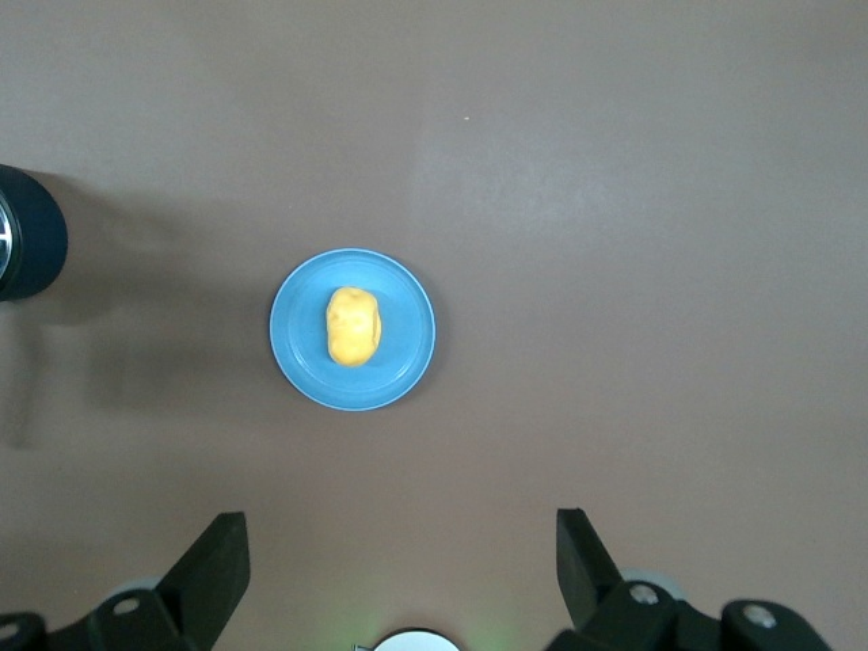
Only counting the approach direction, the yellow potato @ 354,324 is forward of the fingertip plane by 44.0 centimeters.
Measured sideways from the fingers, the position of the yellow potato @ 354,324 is 7.9 centimeters to the left.
